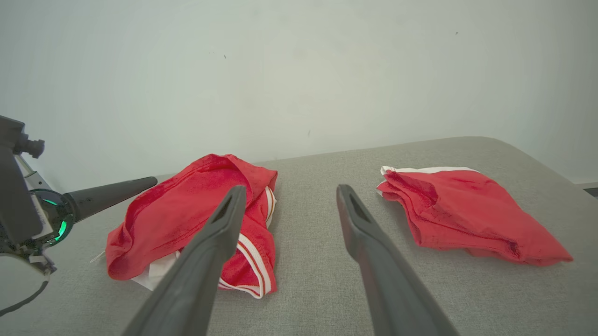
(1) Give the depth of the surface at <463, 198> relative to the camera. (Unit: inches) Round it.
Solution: Around 10 in
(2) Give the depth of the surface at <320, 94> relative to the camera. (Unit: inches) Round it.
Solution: Around 24 in
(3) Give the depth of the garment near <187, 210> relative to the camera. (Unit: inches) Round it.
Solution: Around 13 in
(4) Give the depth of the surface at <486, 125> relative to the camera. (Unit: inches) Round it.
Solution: Around 24 in
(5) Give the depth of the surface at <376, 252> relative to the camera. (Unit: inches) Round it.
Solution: Around 3 in
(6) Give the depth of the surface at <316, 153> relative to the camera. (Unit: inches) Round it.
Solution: Around 27 in
